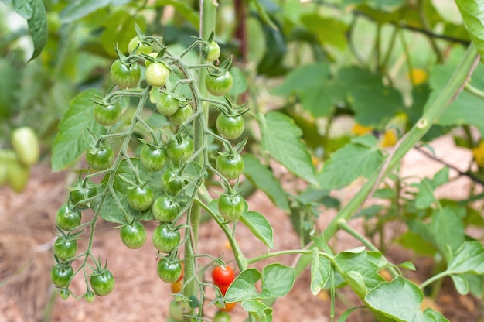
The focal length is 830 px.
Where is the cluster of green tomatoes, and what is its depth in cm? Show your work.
Location: (155, 159)
Edges: (86, 299), (211, 36)
Size in pixels = √((211 - 86)² + (299 - 36)²) = 291 px
Real size ≈ 22.4 cm
Distance from the camera = focal length · real size / size in pixels = 830 · 22.4 / 291 = 63.9 cm
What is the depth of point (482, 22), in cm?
74.2
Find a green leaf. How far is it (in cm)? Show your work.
Location: (75, 131)
Edges: (57, 170), (93, 89)
Size in pixels = √((93 - 57)² + (170 - 89)²) = 89 px
Real size ≈ 8.9 cm
Distance from the camera = focal length · real size / size in pixels = 830 · 8.9 / 89 = 83.0 cm
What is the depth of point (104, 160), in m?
0.65
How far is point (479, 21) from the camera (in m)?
0.74
